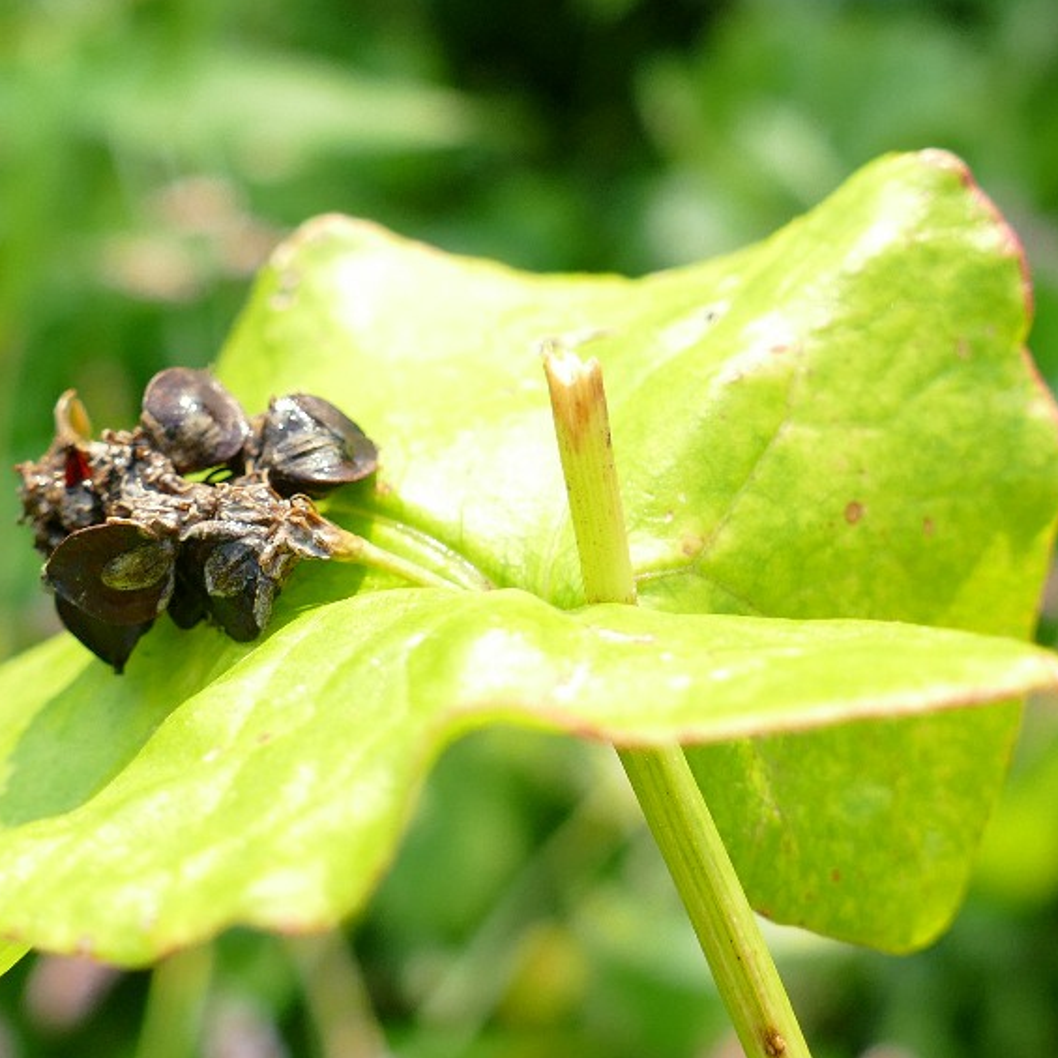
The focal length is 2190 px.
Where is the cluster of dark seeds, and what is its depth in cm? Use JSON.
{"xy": [186, 510], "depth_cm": 8.4}
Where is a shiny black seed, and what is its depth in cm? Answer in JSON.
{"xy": [113, 572], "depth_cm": 8.4}
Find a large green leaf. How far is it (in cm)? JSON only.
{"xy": [736, 515], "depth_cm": 8.7}
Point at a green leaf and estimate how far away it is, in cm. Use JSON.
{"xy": [334, 753], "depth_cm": 7.3}
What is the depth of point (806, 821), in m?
0.090
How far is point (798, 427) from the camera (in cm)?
8.8
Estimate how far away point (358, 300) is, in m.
0.102
